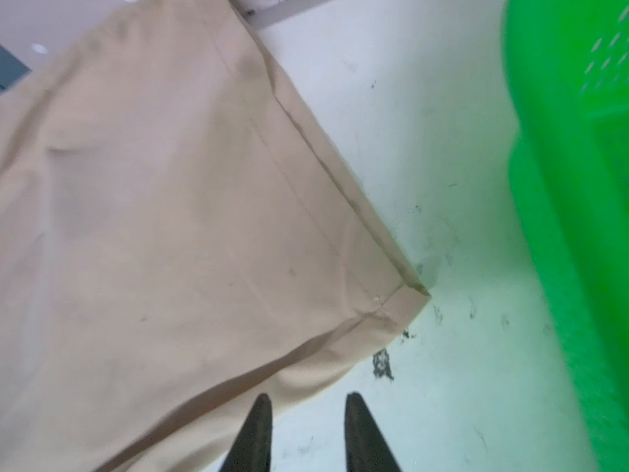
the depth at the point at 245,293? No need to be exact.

19 cm

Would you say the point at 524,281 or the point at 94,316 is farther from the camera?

the point at 94,316

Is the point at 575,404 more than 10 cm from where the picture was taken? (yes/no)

yes

